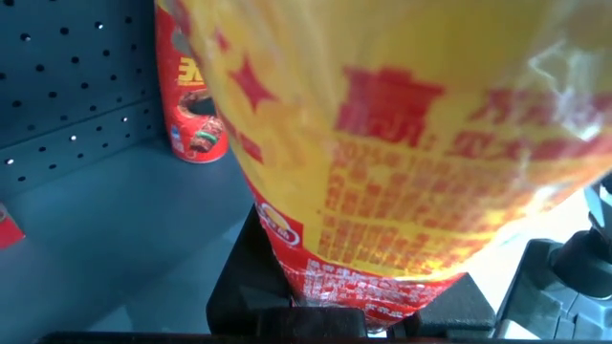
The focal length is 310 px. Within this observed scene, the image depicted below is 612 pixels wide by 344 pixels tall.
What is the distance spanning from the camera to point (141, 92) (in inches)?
12.91

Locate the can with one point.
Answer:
[411,143]

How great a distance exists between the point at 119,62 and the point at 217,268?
212 mm

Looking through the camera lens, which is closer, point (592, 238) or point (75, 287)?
point (75, 287)

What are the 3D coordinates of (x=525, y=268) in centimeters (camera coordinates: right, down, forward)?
(31.6, 13.5, 44.4)

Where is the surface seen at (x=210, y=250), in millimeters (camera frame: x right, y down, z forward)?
(-91, 72, 297)

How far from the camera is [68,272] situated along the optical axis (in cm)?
25.7

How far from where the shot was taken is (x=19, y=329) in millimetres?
225

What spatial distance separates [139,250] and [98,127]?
13.7 cm

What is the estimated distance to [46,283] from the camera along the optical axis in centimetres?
24.8

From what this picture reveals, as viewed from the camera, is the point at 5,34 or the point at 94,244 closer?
the point at 5,34

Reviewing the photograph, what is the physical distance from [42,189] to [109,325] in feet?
0.524

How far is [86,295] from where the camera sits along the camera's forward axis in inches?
9.76

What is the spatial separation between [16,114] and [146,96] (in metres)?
0.111

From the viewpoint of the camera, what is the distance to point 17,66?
230mm

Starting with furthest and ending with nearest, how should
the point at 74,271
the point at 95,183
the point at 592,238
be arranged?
the point at 592,238
the point at 95,183
the point at 74,271

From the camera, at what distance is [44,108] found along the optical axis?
0.866ft

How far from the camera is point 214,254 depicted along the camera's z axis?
0.967 feet
